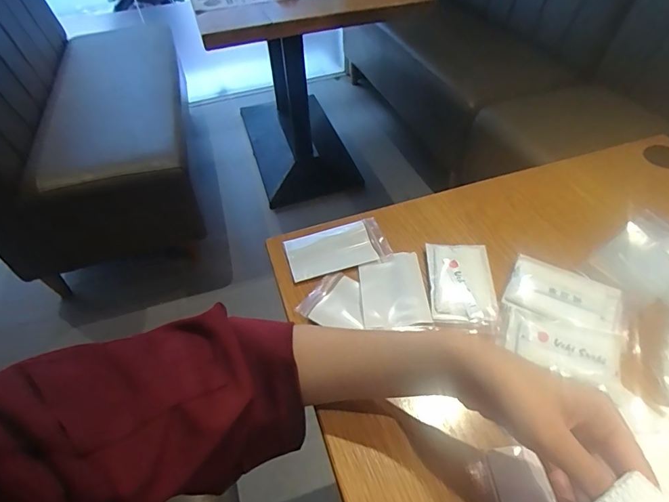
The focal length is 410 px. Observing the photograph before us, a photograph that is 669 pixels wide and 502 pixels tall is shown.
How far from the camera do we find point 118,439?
0.256 m

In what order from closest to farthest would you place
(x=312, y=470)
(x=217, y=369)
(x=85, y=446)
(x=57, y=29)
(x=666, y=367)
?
(x=85, y=446)
(x=217, y=369)
(x=666, y=367)
(x=312, y=470)
(x=57, y=29)

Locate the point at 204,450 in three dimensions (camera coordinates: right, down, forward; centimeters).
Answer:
(-9.2, 14.1, 29.2)

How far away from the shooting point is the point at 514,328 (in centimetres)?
39.2

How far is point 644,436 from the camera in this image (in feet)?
1.038

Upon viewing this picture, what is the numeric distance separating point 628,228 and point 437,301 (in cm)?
24.1

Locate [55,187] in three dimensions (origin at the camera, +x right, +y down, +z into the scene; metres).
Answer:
(-0.780, -0.179, 1.152)

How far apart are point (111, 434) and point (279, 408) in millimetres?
128

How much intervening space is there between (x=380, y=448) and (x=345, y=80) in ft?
7.860

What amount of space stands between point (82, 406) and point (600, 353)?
406 millimetres

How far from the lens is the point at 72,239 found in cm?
120.4

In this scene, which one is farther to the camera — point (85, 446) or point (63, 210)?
point (63, 210)

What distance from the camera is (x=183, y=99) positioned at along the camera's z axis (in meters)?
2.301

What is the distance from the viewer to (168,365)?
1.022 ft

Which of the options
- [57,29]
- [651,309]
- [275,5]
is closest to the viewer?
[651,309]

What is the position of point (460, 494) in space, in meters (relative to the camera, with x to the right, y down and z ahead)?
(0.096, 0.186, 0.315)

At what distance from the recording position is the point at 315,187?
1.812m

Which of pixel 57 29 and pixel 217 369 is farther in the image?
pixel 57 29

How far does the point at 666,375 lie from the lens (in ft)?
1.176

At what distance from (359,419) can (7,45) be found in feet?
6.179

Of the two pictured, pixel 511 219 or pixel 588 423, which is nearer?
pixel 588 423

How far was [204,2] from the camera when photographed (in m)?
1.138

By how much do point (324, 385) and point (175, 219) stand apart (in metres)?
1.119
